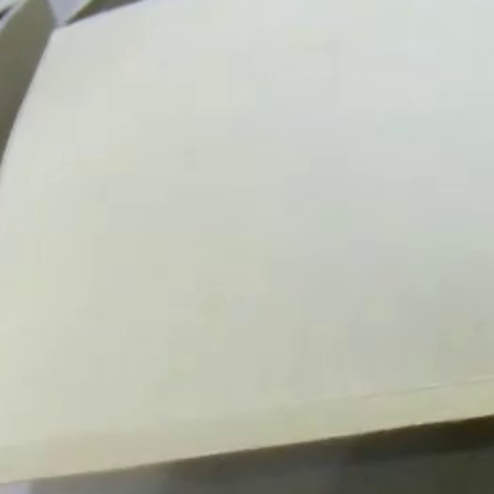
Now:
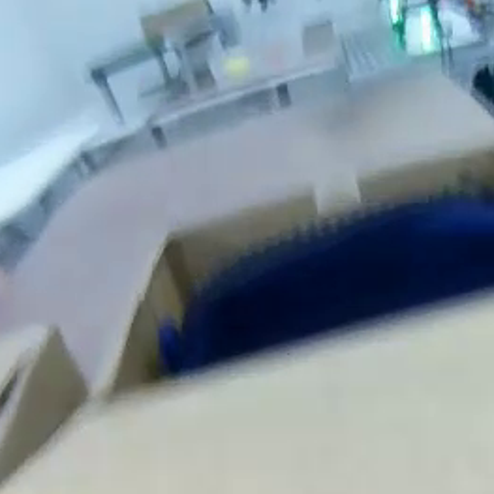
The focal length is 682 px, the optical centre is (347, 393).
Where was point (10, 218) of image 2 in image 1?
out of view
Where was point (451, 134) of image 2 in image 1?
out of view
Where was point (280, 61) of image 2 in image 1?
out of view
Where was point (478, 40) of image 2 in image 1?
out of view
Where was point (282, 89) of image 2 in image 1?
out of view
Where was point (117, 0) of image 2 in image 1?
out of view
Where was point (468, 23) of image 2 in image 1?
out of view
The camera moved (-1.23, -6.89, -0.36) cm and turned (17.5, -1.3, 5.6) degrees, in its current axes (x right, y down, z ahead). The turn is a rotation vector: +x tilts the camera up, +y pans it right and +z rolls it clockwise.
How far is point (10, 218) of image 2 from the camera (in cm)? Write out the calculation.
Match in image 1: out of view, so can't triangulate
Depth by eye ≈ 112.9 cm
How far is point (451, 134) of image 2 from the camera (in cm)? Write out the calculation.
Match in image 1: out of view, so can't triangulate
Depth by eye ≈ 68.4 cm
